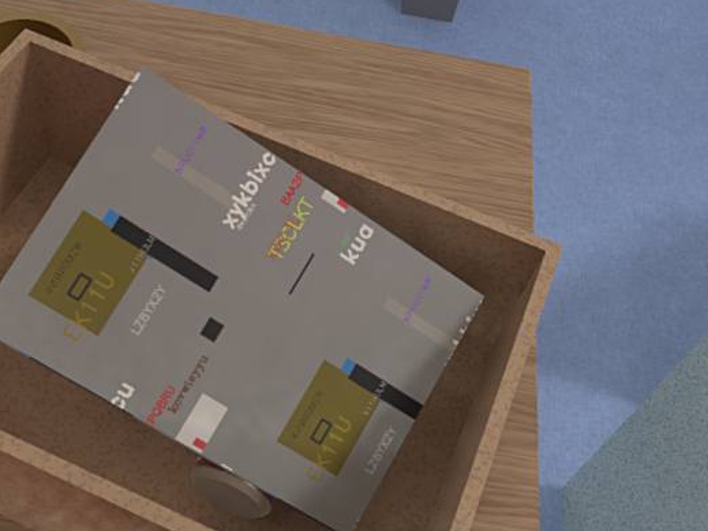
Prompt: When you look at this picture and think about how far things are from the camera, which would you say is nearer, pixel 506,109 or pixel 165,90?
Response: pixel 165,90

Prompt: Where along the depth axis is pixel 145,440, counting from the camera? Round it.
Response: 23 inches

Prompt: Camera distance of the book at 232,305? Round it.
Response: 21 inches

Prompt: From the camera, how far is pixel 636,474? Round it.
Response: 52 inches

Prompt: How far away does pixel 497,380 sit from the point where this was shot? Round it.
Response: 21 inches

